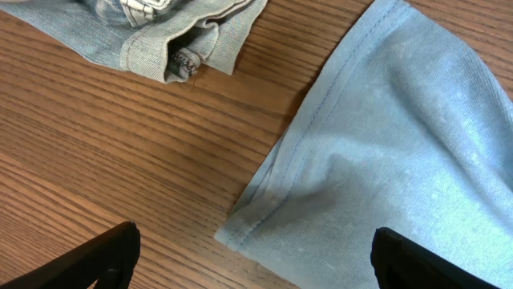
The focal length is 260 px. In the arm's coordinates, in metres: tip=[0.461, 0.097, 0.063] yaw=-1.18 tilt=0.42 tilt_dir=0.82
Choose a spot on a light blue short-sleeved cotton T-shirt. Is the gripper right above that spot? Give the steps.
Light blue short-sleeved cotton T-shirt: pixel (390, 156)
Where the gripper would land: (275, 192)
Gap right in the picture ≈ 0.065 m
Gap up in the picture ≈ 0.023 m
Picture right, in the arm's axes = (cos(yaw), sin(yaw)) = (cos(-1.18), sin(-1.18)) = (0.381, -0.925)
Picture up, in the arm's axes = (-sin(yaw), cos(yaw)) = (0.925, 0.381)
Move = gap right × picture right + gap up × picture up = 0.065 × (0.381, -0.925) + 0.023 × (0.925, 0.381) = (0.046, -0.051) m
New position = tip + move = (0.461, 0.097) + (0.046, -0.051) = (0.507, 0.046) m
Length of the move = √(0.046² + (-0.051)²) = 0.069 m
Lined up (within 0.02 m)? 0.069 ≥ 0.02, so no
